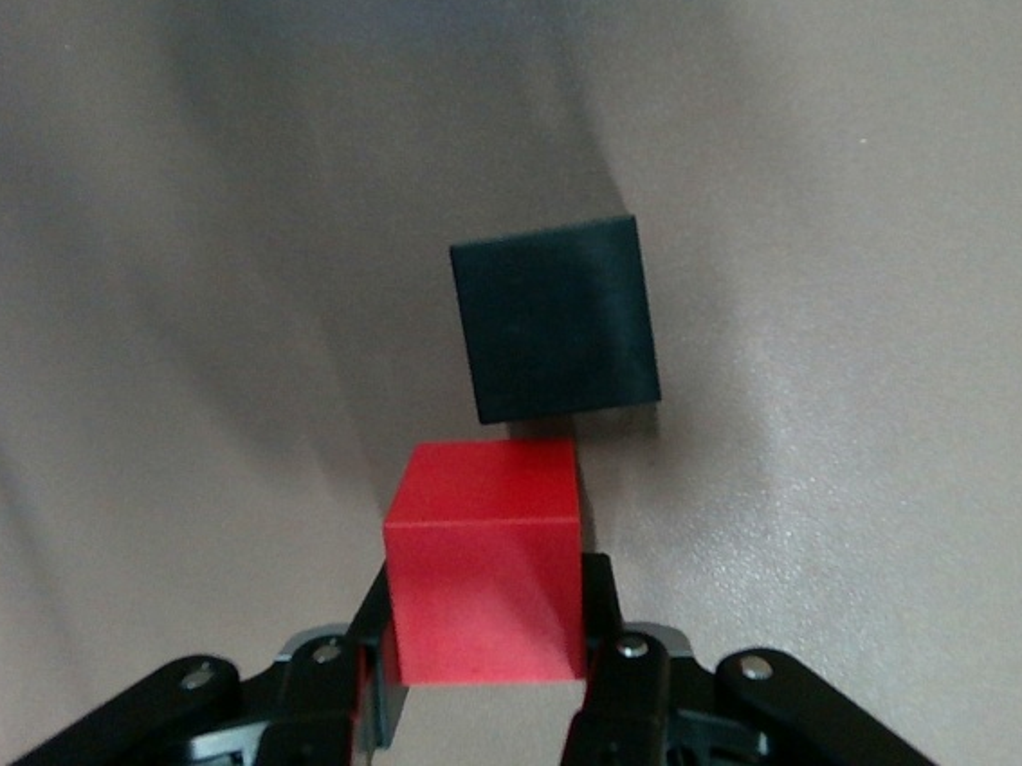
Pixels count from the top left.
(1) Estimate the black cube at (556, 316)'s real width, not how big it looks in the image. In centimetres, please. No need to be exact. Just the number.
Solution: 4
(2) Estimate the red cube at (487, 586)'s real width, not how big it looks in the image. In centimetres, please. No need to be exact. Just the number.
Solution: 4
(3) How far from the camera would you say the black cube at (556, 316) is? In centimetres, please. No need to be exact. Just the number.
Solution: 14
